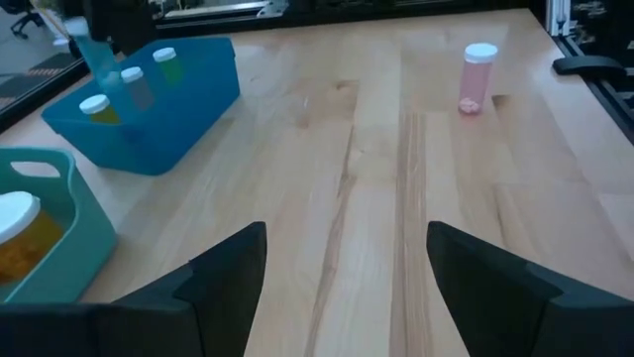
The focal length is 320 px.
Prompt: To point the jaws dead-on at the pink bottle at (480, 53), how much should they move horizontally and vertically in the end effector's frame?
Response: right by 0.129 metres / up by 0.066 metres

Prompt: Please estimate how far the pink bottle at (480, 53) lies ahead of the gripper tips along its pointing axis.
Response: approx. 0.202 metres

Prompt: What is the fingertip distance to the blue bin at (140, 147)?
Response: approx. 0.256 metres

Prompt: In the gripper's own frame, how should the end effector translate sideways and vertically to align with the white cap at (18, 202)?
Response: left by 0.208 metres / down by 0.029 metres

